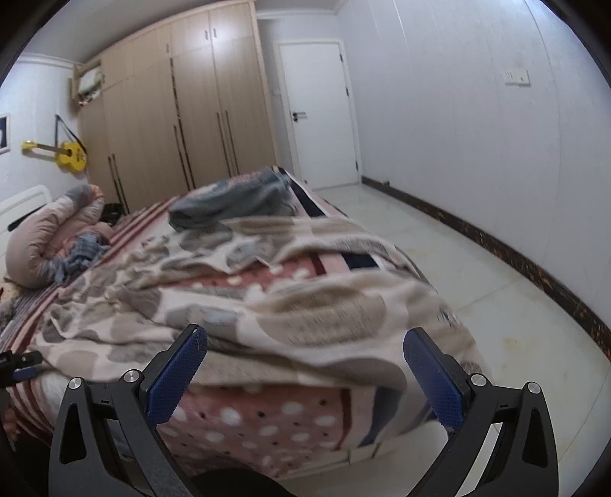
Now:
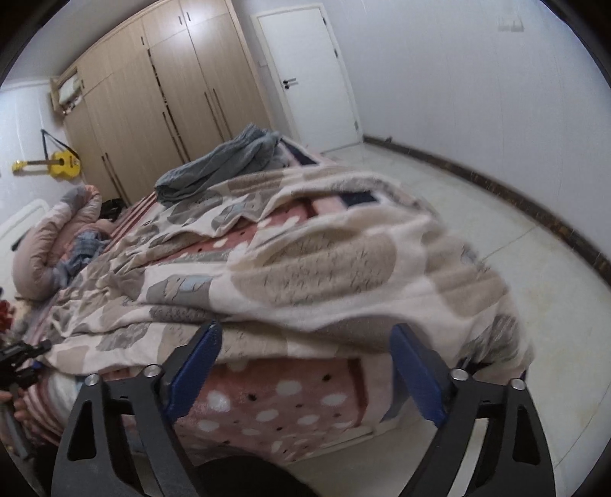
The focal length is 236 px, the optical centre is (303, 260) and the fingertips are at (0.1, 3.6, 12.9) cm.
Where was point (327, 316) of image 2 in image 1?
[332, 356]
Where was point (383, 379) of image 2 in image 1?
[365, 407]
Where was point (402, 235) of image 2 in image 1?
[392, 297]
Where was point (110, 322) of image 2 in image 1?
[123, 335]
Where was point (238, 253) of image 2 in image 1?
[255, 295]
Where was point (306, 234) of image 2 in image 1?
[318, 291]
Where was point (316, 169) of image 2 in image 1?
[322, 223]
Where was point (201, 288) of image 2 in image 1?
[228, 323]
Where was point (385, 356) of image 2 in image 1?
[370, 389]
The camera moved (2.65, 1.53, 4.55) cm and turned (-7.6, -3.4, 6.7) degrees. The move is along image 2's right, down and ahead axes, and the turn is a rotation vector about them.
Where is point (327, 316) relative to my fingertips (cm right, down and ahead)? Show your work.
Match in image 1: (332, 356)
Lens distortion: too large to triangulate
Depth by eye: about 13.6 cm
Right of the camera = (x - centre x) * depth / focal length = (327 - 303) * 13.6 / 236 = 1.4 cm
Down from the camera = (y - centre y) * depth / focal length = (316 - 260) * 13.6 / 236 = 3.2 cm
From the fingertips = (right, down, depth) - fingertips = (1.4, 3.2, 13.6) - (0.1, 3.6, 12.9) = (1.3, -0.4, 0.7) cm
Would the fingertips close on that exact spot? maybe
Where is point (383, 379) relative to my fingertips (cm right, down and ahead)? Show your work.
Match in image 1: (365, 407)
Lens distortion: too large to triangulate
Depth by eye: about 16.8 cm
Right of the camera: about 6.6 cm
Down from the camera: about 9.7 cm
From the fingertips = (right, down, depth) - fingertips = (6.6, 9.7, 16.8) - (0.1, 3.6, 12.9) = (6.5, 6.1, 3.9) cm
Would the fingertips close on that exact spot? no
